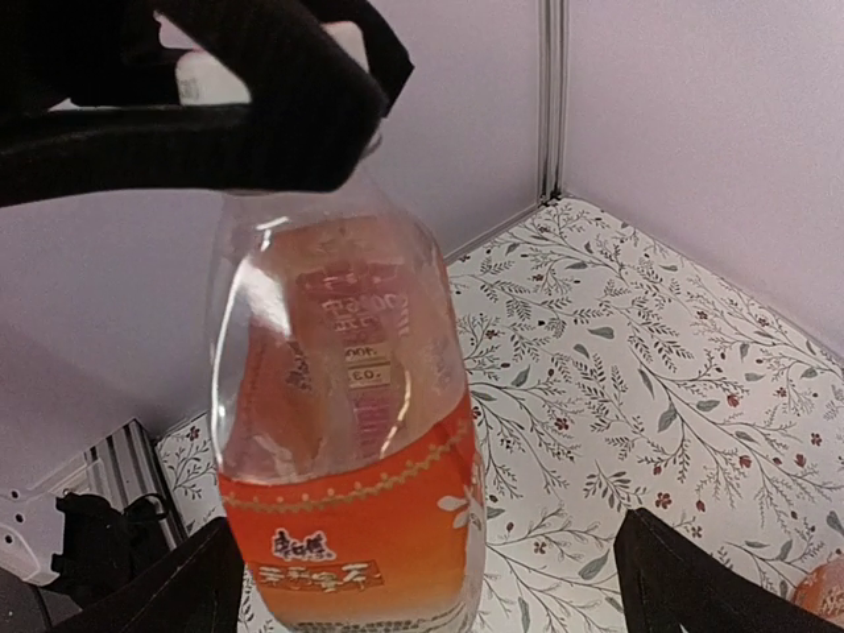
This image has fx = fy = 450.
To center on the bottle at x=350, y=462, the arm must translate left.
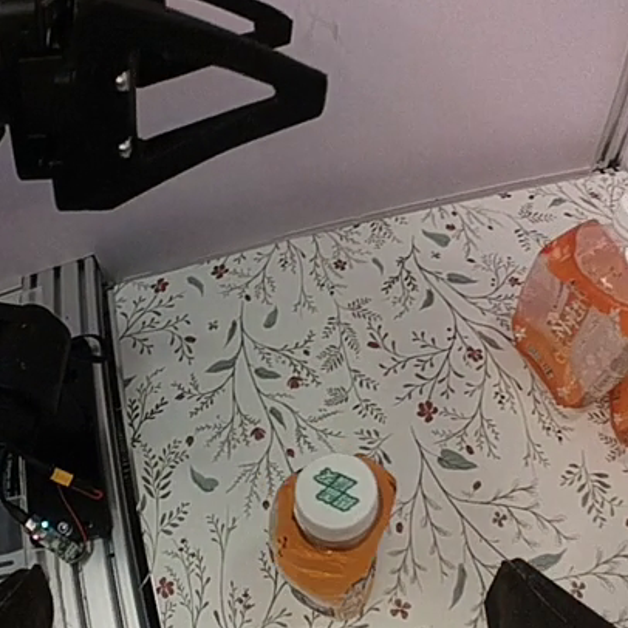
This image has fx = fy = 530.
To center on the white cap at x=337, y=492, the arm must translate right.
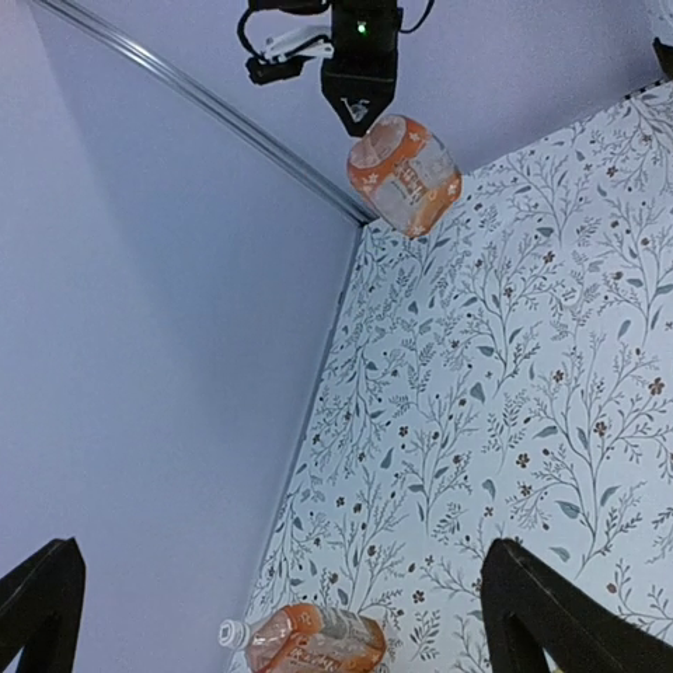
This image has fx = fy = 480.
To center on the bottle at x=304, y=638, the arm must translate right.
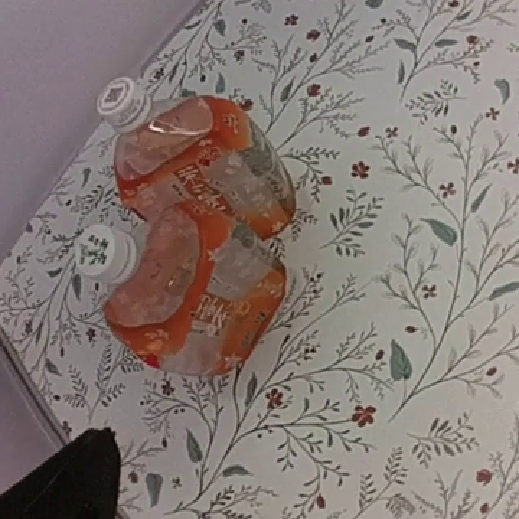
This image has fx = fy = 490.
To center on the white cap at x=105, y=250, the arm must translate left.
